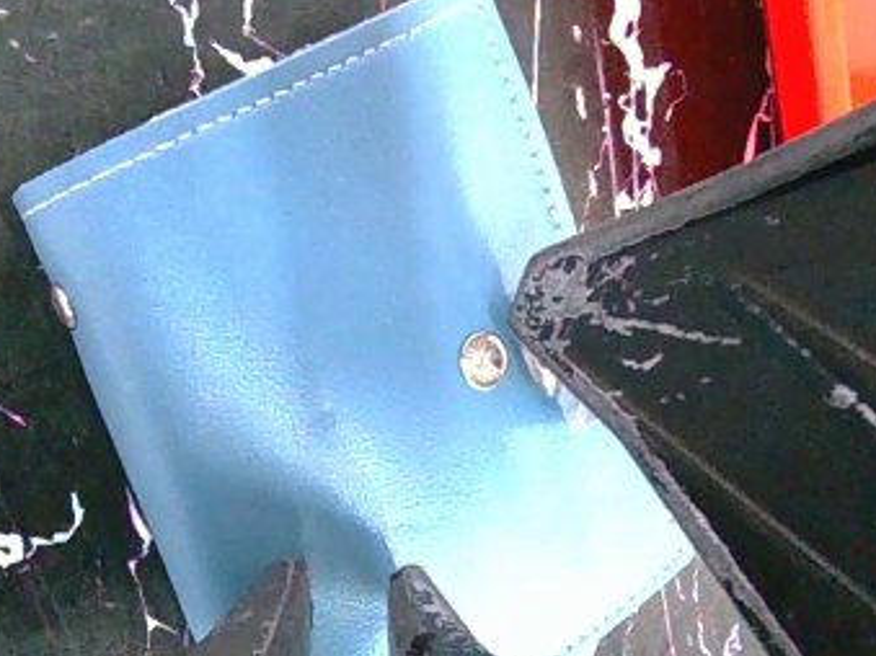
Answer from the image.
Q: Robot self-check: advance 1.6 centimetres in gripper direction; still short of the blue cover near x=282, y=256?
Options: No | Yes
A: Yes
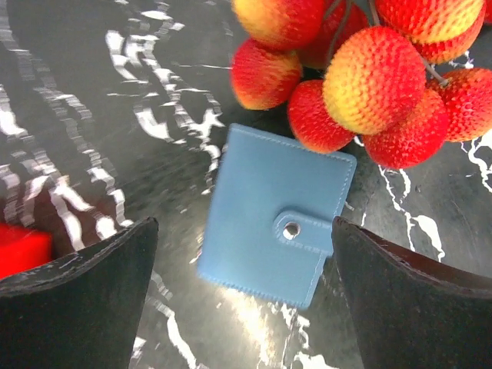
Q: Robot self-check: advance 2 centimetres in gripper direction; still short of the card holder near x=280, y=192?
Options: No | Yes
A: Yes
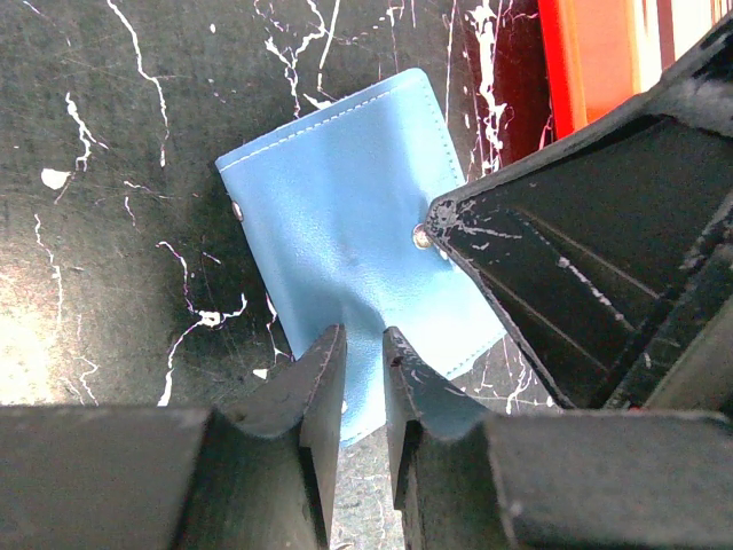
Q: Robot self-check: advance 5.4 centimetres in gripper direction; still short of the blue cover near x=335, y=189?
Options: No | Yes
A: No
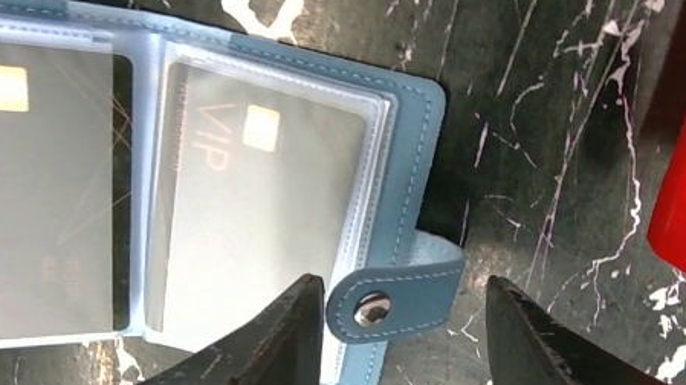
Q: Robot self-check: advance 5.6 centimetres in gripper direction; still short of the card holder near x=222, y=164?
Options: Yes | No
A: No
